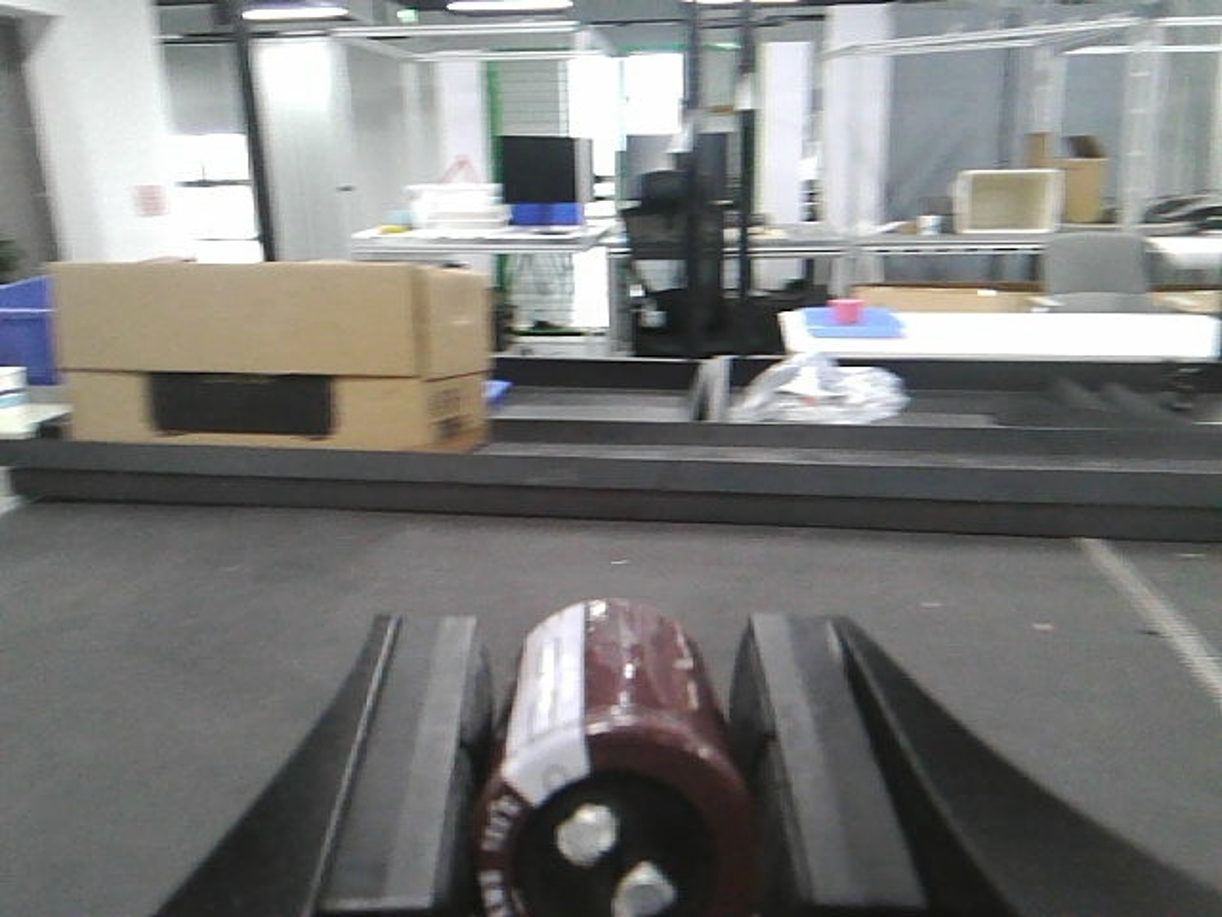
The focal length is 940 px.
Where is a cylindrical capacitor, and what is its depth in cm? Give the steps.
Position in the image: (613, 812)
Edge pixels: (499, 758), (730, 758)
Span in the image = 730 - 499 = 231 px
Real span ~ 2.2 cm
Distance from the camera = focal length * real span / span in the image = 940 * 2.2 / 231 = 9.0 cm
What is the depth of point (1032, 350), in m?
1.891
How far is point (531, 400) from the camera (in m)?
1.808
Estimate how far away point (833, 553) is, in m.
0.959
